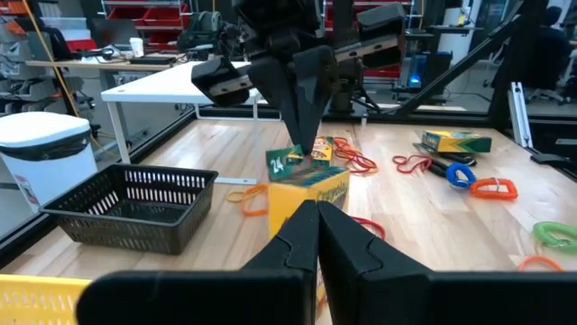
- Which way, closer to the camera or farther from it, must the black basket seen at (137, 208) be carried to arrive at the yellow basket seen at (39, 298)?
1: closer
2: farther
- 1
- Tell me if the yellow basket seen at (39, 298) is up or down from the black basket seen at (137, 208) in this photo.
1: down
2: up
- 1
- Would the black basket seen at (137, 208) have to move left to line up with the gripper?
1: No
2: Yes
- 1
